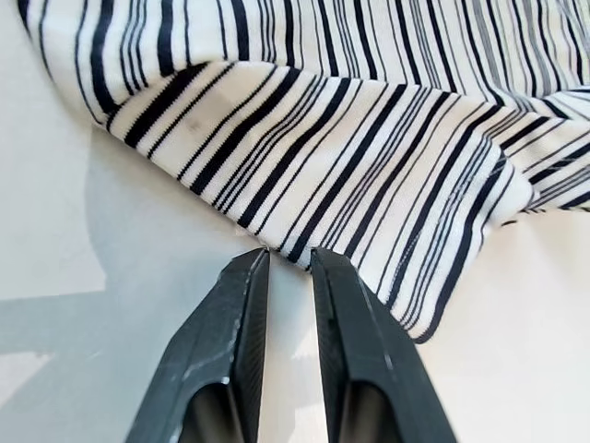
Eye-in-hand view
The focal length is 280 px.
- shallower of the surface at (489,201) and the surface at (17,184): The surface at (17,184).
- shallower of the surface at (446,38) and the surface at (282,145): The surface at (282,145).
- shallower of the surface at (345,89) and the surface at (466,66): The surface at (345,89).
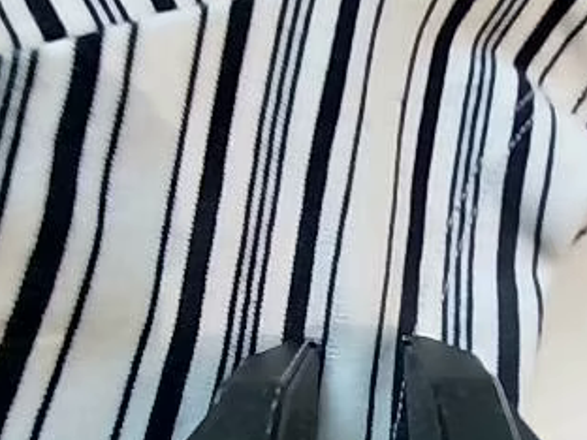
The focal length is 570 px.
- shallower of the surface at (414,51) and the surface at (4,298): The surface at (4,298).
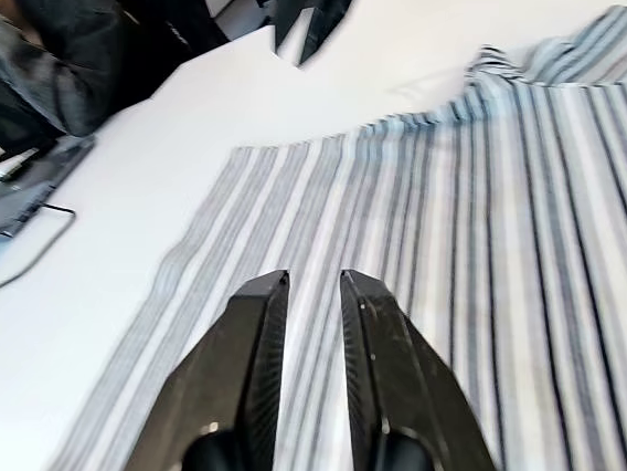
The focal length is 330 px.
- shallower of the surface at (396,180) and the surface at (573,337): The surface at (573,337).
